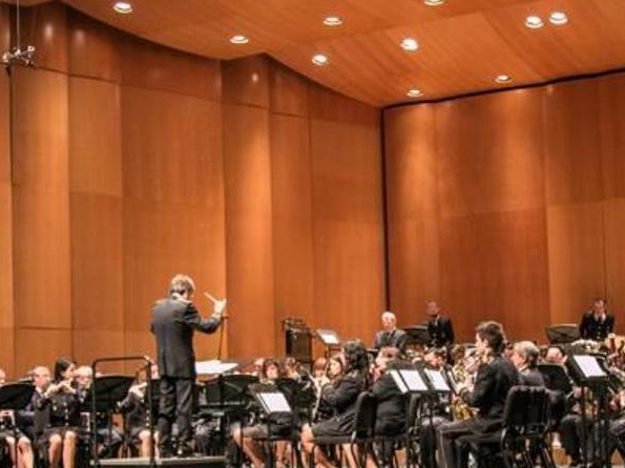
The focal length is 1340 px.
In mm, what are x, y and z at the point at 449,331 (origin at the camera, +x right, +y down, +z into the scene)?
(2170, 1545, 21304)

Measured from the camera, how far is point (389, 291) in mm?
24209

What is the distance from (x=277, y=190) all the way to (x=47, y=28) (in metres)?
5.33

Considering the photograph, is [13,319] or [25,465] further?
[13,319]

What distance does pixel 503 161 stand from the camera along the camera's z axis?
23.1 m

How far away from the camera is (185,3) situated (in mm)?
18082

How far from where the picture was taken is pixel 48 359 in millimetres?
17947

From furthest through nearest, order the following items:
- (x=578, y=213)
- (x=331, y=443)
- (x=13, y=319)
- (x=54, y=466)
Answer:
(x=578, y=213), (x=13, y=319), (x=54, y=466), (x=331, y=443)

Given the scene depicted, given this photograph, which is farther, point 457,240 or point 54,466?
point 457,240

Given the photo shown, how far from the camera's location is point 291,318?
2178cm

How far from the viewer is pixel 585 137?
22370 millimetres

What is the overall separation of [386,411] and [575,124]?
450 inches

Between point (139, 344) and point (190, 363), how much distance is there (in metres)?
7.96

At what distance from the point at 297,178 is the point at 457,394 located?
10625mm

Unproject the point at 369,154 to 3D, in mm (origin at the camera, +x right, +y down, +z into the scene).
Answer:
(1020, -1427, 24082)

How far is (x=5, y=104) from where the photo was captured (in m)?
17.8

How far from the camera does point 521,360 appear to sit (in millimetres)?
12226

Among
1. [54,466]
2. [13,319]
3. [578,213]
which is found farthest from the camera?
[578,213]

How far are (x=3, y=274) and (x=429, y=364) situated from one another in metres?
6.90

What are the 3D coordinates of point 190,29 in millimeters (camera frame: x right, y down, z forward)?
(-1761, -2952, 19284)

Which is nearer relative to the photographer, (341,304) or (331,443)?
(331,443)

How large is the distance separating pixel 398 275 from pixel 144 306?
20.0ft

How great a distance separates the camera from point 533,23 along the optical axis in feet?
64.7
